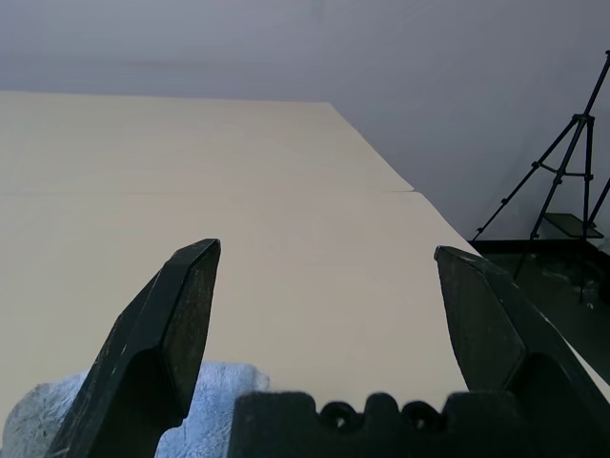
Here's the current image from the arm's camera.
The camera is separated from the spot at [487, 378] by 9cm.
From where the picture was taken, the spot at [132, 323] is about 8cm away.
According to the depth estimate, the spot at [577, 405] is 7cm from the camera.
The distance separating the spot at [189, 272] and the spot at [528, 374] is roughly 8cm.
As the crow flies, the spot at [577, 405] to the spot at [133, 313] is 9cm.
